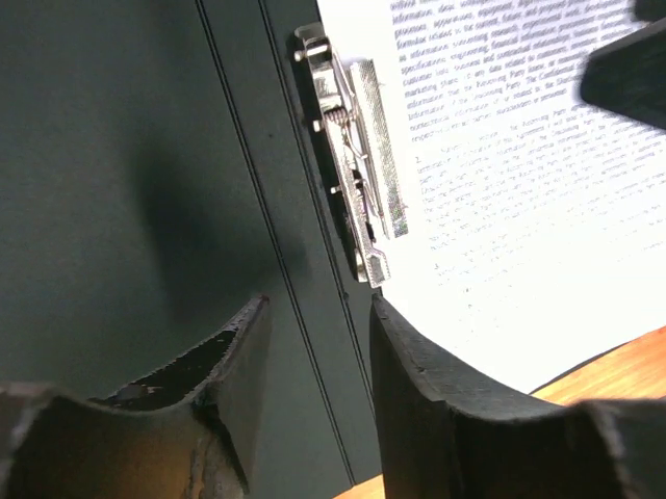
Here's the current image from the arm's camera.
Query: Which would the camera see as farther away: the surface at column 657, row 289 or the surface at column 370, row 42?
Options: the surface at column 370, row 42 | the surface at column 657, row 289
Result: the surface at column 657, row 289
Query: Tell me if the surface at column 605, row 98 is nearer to the camera than 2 inches.
Options: Yes | No
Result: No
Query: Tell me the distance from the viewpoint to the surface at column 611, row 231.
Options: 9.1 inches | 1.3 inches | 4.8 inches | 2.5 inches
Result: 9.1 inches
Query: closer one? the surface at column 4, row 231 / the surface at column 659, row 335
Options: the surface at column 4, row 231 | the surface at column 659, row 335
Result: the surface at column 4, row 231
Query: Depth of the surface at column 223, row 129 from the viewer?
Options: 6.1 inches | 12.2 inches
Result: 6.1 inches
